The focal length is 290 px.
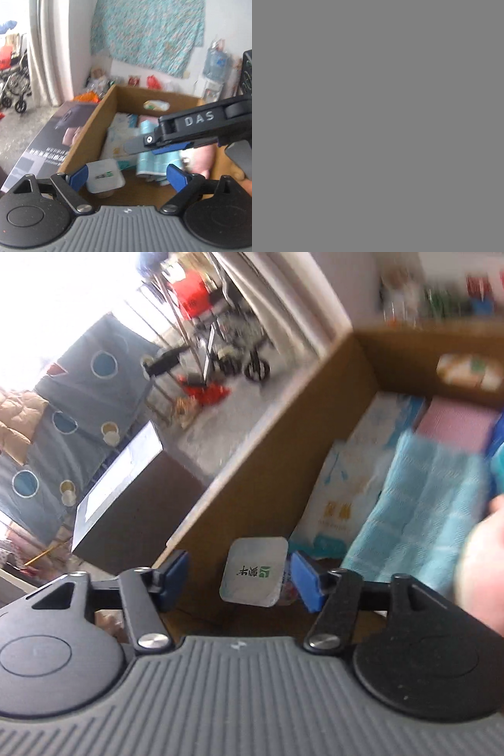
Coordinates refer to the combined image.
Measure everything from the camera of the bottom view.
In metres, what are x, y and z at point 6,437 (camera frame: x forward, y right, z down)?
(1.219, -1.456, -0.377)

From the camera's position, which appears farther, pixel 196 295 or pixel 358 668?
pixel 196 295

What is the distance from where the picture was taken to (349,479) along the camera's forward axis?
0.932ft

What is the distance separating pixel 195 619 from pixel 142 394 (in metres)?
2.19

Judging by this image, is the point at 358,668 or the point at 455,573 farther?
the point at 455,573

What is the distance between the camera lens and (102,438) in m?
1.97

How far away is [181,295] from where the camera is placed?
4.998 ft

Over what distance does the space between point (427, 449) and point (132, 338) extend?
2.32 metres

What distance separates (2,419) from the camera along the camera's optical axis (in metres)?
1.23

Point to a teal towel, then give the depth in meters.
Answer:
[418, 520], 0.213 meters

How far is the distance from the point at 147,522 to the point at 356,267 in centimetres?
163.7

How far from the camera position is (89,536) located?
3.271 feet

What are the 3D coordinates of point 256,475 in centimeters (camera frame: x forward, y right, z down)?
(28.0, 0.4, -2.7)

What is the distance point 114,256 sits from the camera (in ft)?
5.13

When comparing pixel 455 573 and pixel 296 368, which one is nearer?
pixel 455 573

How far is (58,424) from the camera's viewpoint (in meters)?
1.74

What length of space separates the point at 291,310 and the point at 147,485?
1116 mm

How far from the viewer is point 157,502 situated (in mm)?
1021
